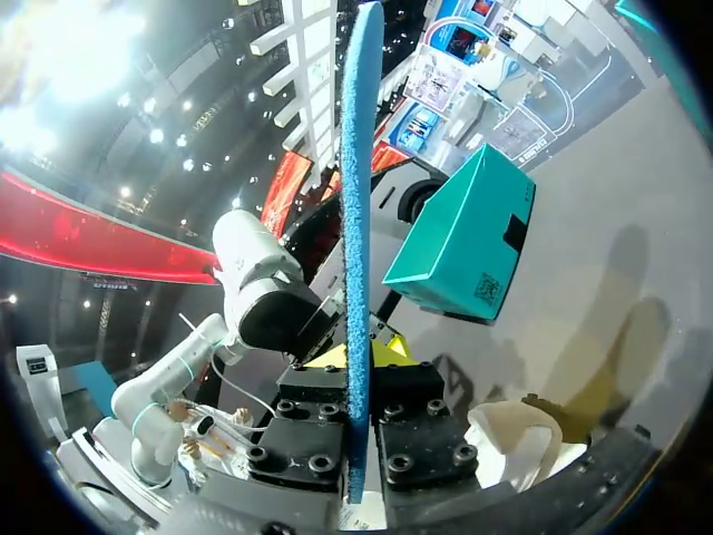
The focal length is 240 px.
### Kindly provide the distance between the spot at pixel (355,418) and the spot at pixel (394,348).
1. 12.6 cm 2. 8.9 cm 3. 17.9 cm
1

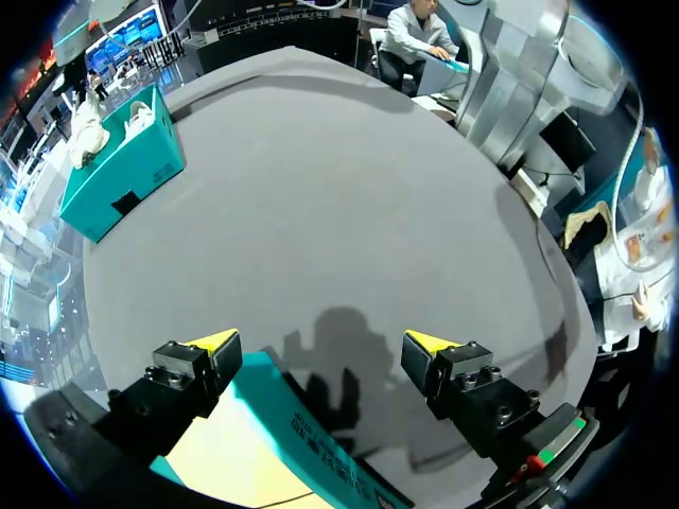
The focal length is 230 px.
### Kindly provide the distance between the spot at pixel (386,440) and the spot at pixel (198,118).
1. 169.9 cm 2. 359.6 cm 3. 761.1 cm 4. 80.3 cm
4

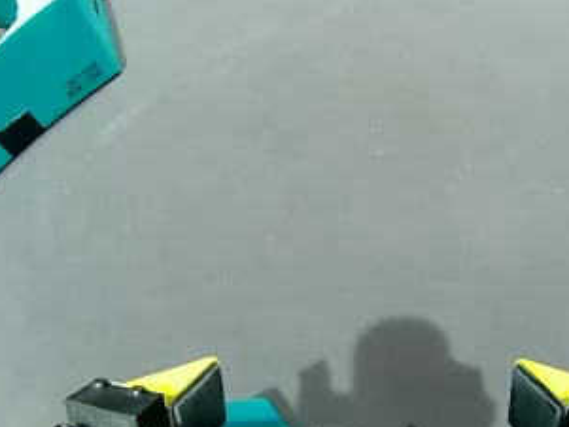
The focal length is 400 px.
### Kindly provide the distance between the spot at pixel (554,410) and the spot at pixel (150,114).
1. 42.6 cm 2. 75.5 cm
1

